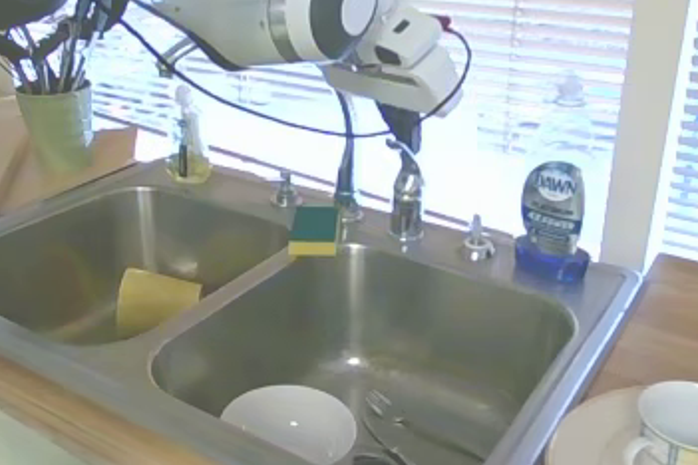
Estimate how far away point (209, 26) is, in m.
0.77
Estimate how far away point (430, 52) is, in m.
0.83
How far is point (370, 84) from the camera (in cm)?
91.4
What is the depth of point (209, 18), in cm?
76.2
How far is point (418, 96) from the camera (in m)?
0.86
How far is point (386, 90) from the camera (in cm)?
89.8
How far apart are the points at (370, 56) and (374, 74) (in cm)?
6.2
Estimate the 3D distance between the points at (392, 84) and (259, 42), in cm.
18.7
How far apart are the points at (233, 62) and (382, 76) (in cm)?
18.4
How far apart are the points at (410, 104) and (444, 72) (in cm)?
6.4
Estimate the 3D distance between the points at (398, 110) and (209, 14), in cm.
26.9
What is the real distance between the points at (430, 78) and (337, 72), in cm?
16.1
